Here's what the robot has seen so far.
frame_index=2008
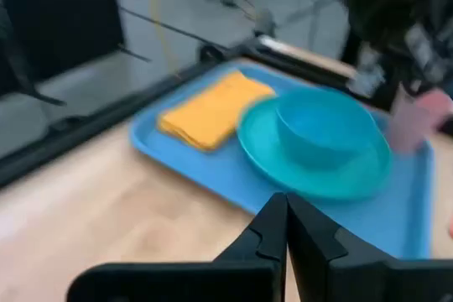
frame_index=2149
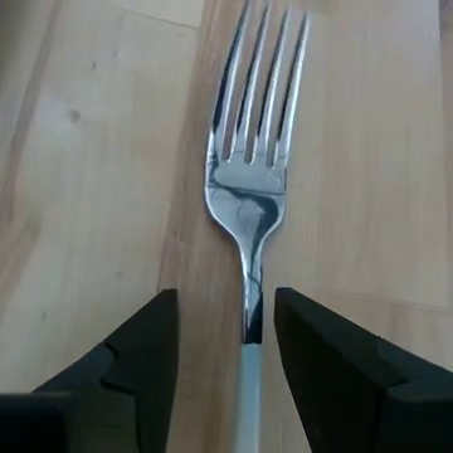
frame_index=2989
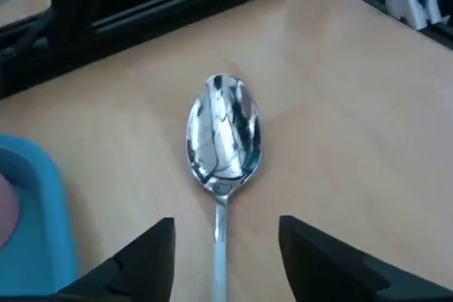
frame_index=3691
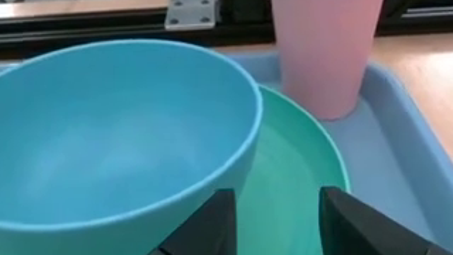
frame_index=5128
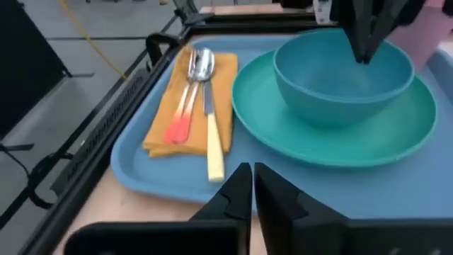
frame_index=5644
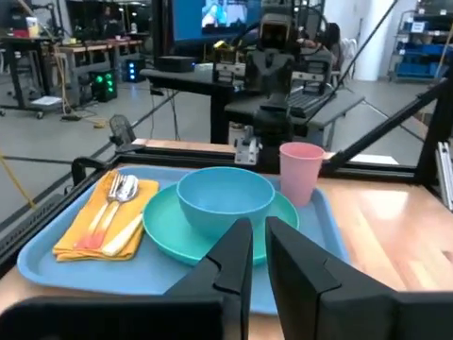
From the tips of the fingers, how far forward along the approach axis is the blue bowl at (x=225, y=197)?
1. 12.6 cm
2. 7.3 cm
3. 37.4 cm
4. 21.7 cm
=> 3. 37.4 cm
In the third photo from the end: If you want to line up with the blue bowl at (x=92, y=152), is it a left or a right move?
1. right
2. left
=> 2. left
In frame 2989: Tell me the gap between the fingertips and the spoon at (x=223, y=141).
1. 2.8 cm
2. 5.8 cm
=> 2. 5.8 cm
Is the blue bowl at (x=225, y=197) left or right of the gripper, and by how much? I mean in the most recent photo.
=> 1.5 cm to the left.
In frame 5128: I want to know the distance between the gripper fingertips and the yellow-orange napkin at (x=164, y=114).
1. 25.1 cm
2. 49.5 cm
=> 1. 25.1 cm
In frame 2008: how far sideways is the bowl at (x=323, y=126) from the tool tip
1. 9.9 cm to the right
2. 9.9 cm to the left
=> 1. 9.9 cm to the right
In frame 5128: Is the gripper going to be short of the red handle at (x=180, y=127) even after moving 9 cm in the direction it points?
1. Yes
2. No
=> 1. Yes
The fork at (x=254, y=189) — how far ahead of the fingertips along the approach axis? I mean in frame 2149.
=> 1.5 cm.
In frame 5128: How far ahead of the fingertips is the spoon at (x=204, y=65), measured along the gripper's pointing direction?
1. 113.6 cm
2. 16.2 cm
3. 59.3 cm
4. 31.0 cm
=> 4. 31.0 cm
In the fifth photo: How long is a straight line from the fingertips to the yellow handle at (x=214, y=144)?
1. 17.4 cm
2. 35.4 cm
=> 1. 17.4 cm
